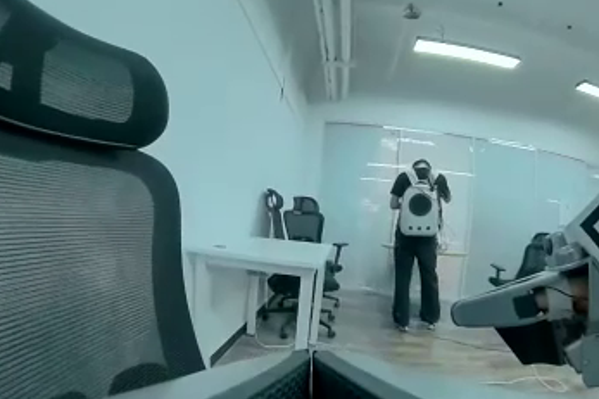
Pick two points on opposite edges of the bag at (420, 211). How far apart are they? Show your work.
Real span: about 48.9 cm
Endpoints: (420, 180), (420, 235)
Span in pixels = 235 - 180 = 55 px
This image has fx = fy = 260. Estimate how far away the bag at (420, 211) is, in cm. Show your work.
Distance from the camera = focal length * real span / span in pixels = 260 * 48.9 / 55 = 231.2 cm
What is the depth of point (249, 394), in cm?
7.0
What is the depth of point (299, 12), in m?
2.566
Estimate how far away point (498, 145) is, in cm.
356.0
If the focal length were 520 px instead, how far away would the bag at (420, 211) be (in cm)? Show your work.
Distance from the camera = focal length * real span / span in pixels = 520 * 48.9 / 55 = 462.3 cm
